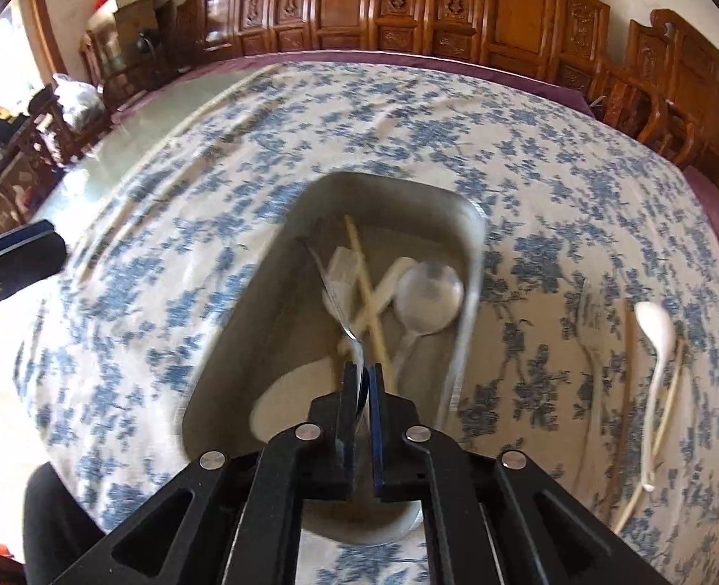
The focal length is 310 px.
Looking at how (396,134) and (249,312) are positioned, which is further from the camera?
(396,134)

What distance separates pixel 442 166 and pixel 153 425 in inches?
13.64

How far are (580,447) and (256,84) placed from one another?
70.3 cm

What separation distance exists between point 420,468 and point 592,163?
1.484ft

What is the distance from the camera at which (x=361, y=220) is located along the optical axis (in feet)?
0.781

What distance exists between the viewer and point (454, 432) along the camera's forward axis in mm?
163

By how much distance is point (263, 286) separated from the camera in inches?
6.86

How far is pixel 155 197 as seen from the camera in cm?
30.4

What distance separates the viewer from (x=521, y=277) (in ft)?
0.710

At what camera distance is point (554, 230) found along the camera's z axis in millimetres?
243

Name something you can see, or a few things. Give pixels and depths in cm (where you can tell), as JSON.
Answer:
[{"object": "pale fork", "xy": [343, 270], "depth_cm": 20.6}, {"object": "white spoon", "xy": [657, 330]}, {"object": "steel spoon", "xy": [428, 297], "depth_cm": 19.0}, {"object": "metal tray", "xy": [264, 310], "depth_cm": 18.1}]

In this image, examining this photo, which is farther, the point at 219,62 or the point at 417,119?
the point at 219,62

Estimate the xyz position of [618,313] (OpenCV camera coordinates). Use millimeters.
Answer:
(223, 17, 193)

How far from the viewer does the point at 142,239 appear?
10.58 inches

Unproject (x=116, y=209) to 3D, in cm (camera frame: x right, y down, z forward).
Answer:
(-32.8, -11.4, 30.5)

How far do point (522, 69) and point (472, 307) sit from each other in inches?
46.77

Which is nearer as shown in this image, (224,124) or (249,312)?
(249,312)

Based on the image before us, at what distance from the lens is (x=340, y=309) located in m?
0.196
